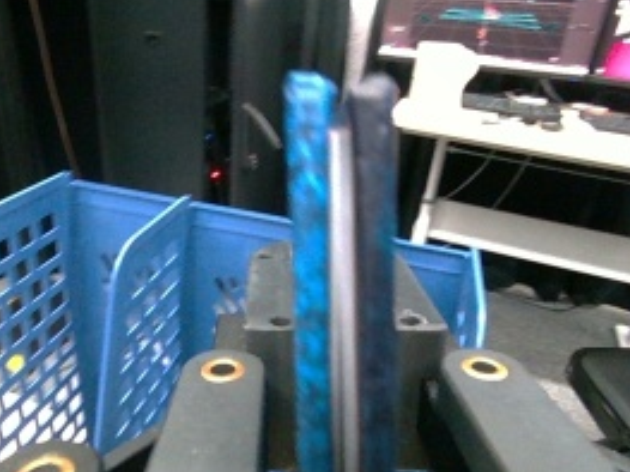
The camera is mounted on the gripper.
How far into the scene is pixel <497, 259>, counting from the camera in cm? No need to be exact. ~208 centimeters
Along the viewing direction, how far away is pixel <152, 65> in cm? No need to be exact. ~141 centimeters
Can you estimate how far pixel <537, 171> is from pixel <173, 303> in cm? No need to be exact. ~180 centimeters
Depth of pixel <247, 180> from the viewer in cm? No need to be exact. ~152 centimeters
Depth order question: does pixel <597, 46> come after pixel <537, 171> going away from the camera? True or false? False
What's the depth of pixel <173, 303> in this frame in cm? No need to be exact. ~31 centimeters
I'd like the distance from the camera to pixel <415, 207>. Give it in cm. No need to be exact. ~205 centimeters
